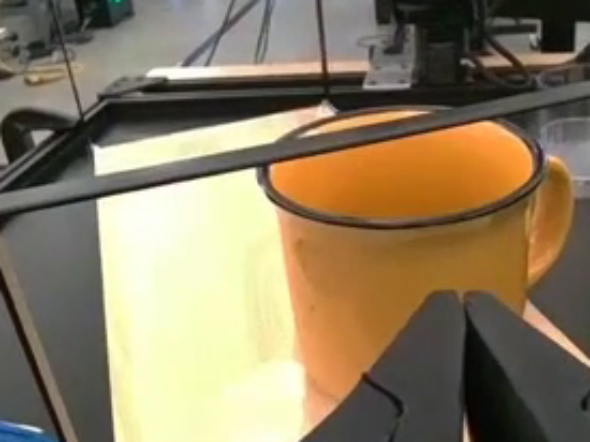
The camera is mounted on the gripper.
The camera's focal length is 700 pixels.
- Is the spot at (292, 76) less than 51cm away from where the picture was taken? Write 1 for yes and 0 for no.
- 0
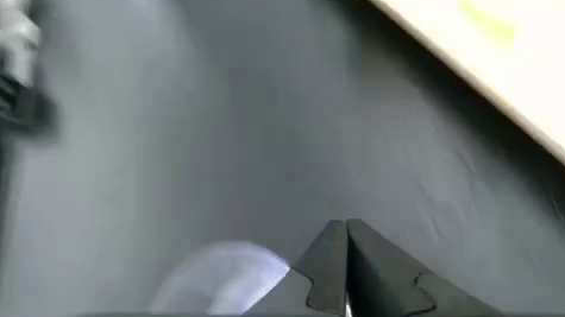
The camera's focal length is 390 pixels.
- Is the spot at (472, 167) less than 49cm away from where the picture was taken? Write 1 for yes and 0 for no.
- 1
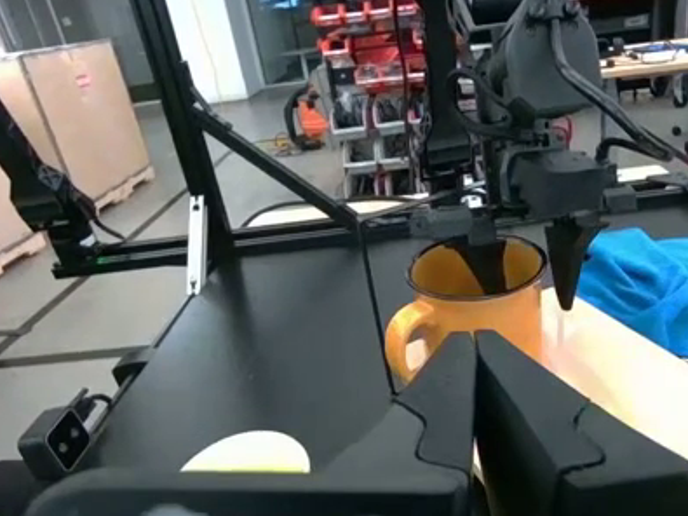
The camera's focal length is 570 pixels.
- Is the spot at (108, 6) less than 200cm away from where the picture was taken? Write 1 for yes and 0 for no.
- 0
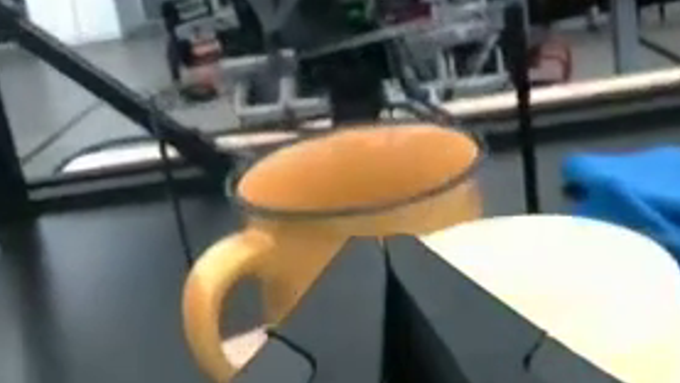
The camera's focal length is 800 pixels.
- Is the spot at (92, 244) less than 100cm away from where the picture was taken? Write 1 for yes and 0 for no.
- 1
